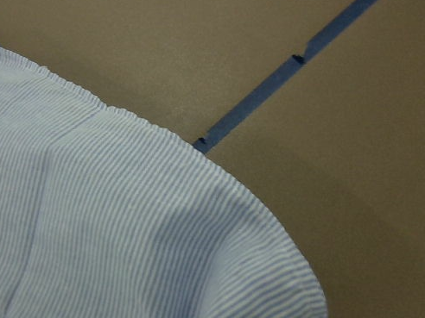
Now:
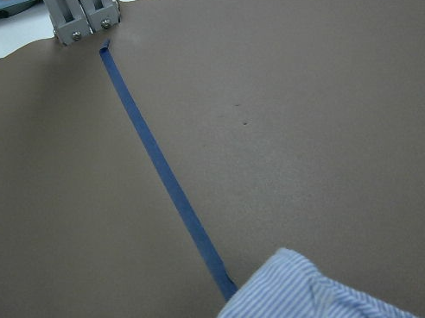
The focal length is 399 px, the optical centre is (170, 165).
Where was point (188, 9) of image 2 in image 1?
out of view
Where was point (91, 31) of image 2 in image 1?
out of view
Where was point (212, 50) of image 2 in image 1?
out of view
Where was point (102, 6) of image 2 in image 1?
out of view
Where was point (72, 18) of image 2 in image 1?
out of view
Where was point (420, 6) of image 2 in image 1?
out of view
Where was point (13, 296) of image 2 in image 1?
out of view
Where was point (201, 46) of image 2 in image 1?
out of view
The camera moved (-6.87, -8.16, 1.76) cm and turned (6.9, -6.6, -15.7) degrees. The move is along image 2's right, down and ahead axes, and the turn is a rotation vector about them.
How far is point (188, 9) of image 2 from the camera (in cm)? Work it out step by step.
Same point in image 1: out of view, so can't triangulate
Depth ≈ 41.4 cm
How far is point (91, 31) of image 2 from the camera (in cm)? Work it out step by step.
Same point in image 1: out of view, so can't triangulate
Depth ≈ 41.6 cm
